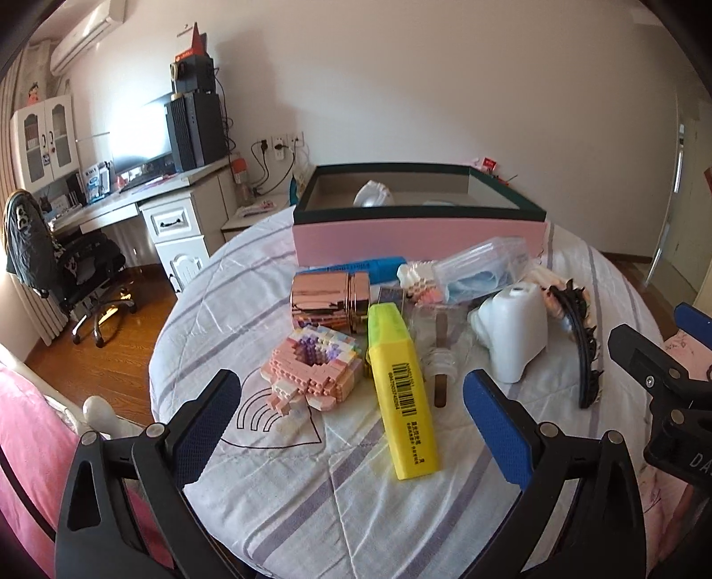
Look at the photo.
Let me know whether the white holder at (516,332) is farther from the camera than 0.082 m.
Yes.
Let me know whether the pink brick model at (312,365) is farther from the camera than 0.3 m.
No.
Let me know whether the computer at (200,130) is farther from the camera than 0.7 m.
Yes.
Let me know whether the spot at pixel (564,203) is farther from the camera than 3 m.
No.
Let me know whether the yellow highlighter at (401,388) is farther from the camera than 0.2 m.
No.
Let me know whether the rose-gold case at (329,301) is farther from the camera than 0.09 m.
Yes.
